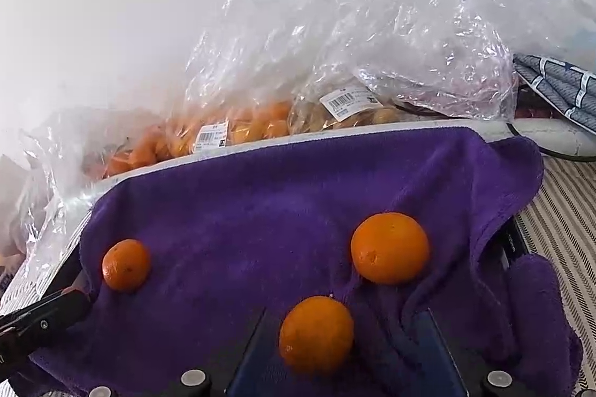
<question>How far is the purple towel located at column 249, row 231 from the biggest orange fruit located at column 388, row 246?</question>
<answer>My estimate is 11.3 centimeters.</answer>
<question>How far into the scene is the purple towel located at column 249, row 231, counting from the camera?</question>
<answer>Somewhere near 22.8 centimeters.</answer>
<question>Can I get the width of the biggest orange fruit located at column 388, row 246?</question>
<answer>About 4.0 centimeters.</answer>
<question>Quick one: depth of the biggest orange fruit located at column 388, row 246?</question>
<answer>Maybe 15.8 centimeters.</answer>
